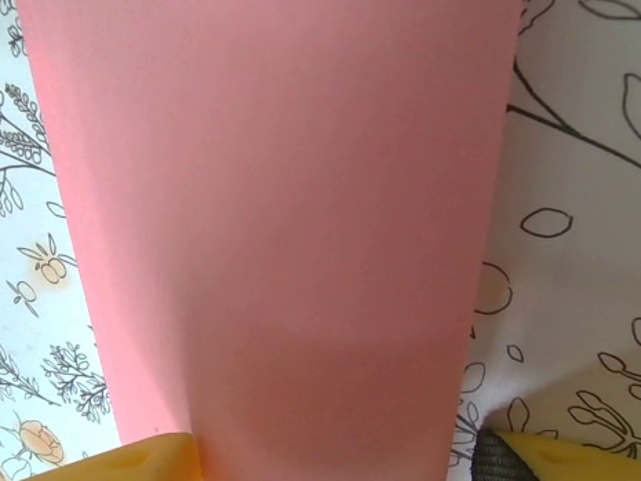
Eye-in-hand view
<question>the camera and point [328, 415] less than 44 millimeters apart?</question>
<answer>Nope</answer>
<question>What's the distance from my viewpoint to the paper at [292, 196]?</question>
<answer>About 65 millimeters</answer>
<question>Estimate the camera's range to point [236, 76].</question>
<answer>About 63 millimeters</answer>
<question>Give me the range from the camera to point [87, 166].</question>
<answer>About 87 millimeters</answer>
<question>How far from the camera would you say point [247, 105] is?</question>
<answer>About 63 millimeters</answer>
